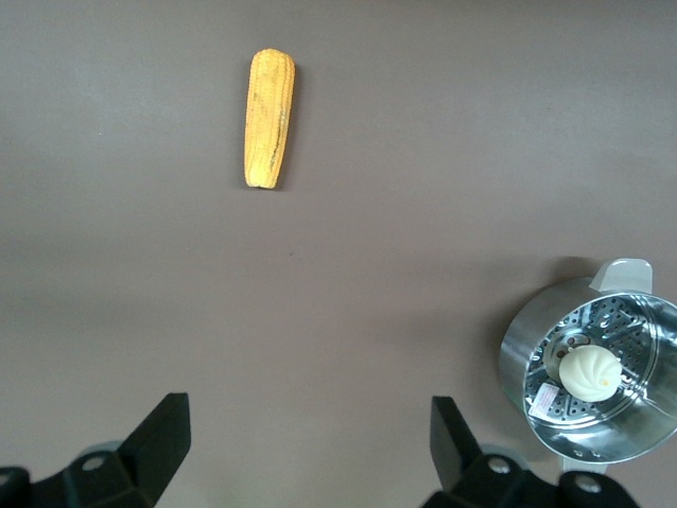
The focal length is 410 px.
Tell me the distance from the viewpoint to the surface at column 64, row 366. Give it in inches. The depth is 22.2 in.
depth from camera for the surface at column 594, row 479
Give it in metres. Around 0.095 m.
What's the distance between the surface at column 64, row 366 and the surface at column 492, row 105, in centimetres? Somewhere around 67.0 cm.
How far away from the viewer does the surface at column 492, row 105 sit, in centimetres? Depth: 51.3 cm.
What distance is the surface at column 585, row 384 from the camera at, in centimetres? 55.0 cm from the camera.
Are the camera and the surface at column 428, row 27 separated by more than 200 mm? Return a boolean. True
